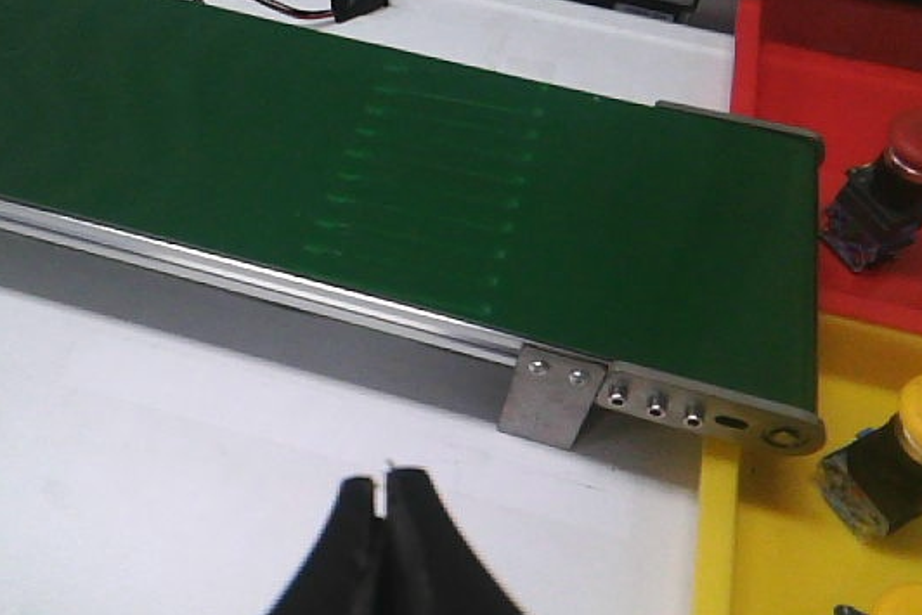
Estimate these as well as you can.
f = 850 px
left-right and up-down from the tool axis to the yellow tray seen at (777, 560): Right: 159 millimetres, down: 150 millimetres.
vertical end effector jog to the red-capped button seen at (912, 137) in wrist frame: Up: 6 millimetres.
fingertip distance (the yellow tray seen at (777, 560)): 294 millimetres.
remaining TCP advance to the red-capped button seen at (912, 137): 296 millimetres.
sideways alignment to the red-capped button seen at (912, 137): Right: 237 millimetres.
